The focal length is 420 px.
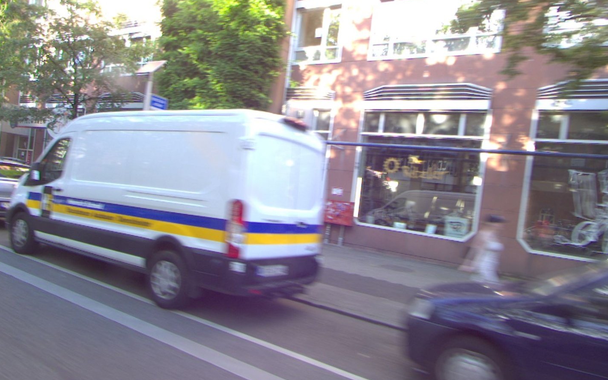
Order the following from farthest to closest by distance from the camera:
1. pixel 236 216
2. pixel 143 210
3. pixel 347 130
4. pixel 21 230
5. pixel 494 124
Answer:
1. pixel 347 130
2. pixel 494 124
3. pixel 21 230
4. pixel 143 210
5. pixel 236 216

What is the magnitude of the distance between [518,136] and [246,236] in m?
9.48

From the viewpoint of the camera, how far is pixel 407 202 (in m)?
18.4

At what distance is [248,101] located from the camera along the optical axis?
46.4 feet

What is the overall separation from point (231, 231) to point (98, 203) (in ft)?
8.17

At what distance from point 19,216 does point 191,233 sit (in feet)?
13.5

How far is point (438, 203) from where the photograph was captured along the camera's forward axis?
1964 cm

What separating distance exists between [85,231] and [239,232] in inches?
108

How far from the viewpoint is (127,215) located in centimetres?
561

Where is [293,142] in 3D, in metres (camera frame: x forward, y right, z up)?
(5.40, -0.13, 0.57)

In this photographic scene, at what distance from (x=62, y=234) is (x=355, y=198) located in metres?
9.24

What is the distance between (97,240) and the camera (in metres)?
5.93

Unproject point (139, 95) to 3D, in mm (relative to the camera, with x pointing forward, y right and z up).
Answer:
(20080, -7764, 4299)

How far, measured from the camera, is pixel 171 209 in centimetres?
518

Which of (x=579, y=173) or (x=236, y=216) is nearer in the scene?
(x=236, y=216)

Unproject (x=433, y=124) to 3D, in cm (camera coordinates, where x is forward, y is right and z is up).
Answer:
(1529, 465, 226)

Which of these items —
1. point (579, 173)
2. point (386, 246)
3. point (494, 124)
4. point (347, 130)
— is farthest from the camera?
point (347, 130)

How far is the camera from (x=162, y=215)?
5.26 meters

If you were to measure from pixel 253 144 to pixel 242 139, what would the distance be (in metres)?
0.14

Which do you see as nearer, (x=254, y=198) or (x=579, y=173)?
(x=254, y=198)

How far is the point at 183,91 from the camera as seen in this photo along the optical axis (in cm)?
1468

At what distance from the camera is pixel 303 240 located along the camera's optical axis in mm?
5599

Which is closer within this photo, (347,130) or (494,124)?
(494,124)
